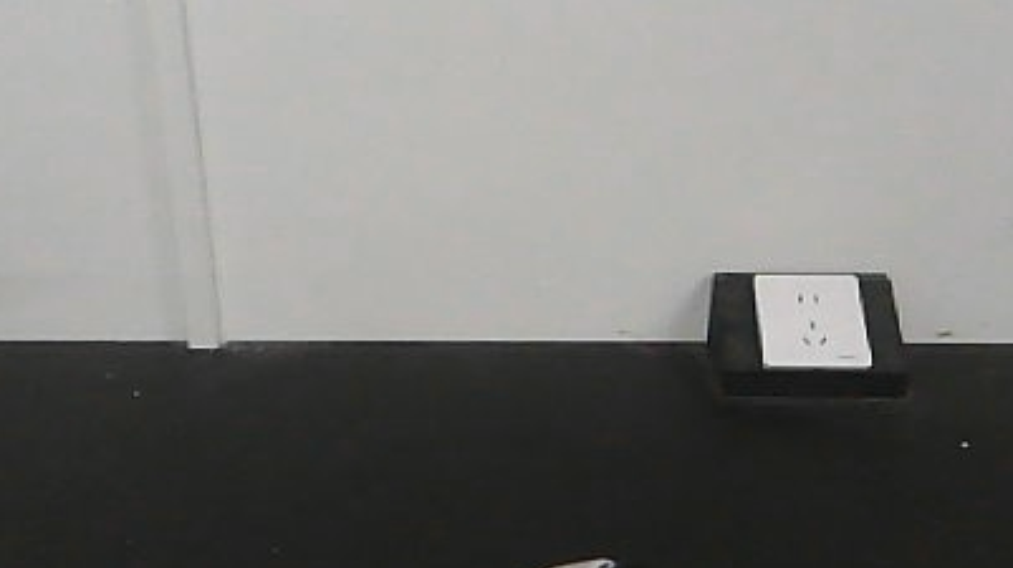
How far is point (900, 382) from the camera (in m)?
0.995
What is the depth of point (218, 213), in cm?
102.7
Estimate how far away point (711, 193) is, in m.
1.017
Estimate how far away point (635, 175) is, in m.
1.013
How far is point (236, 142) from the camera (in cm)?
100.3
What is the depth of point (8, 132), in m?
1.016
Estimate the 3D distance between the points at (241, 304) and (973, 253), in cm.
62.5
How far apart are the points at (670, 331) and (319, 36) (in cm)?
38.5
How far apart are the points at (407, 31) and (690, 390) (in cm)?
36.5
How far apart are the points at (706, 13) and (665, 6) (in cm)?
3.3
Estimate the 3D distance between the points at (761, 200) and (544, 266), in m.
0.188
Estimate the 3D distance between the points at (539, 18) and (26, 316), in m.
0.516
